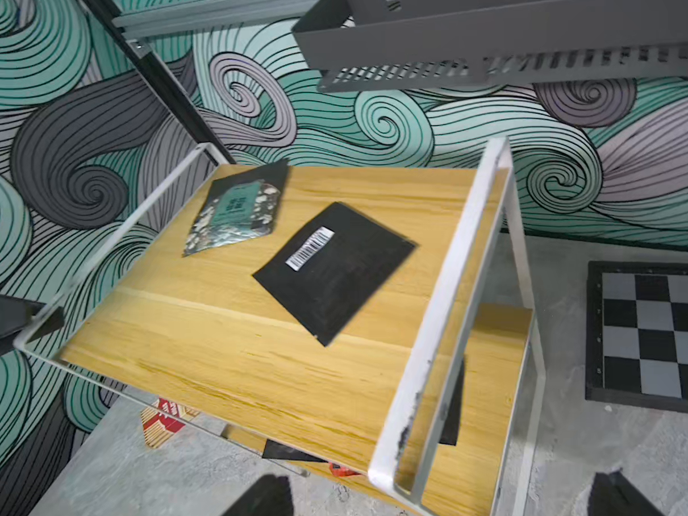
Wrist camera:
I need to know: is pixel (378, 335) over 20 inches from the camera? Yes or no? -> No
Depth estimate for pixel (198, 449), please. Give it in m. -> I'd estimate 0.640 metres.
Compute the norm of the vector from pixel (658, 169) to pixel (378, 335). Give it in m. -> About 0.510 metres apart.
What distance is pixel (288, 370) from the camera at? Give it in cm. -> Around 22.3 centimetres.
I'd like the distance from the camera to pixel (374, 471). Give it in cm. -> 14.6 centimetres.
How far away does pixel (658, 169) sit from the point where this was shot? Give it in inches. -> Somewhere near 18.0 inches.
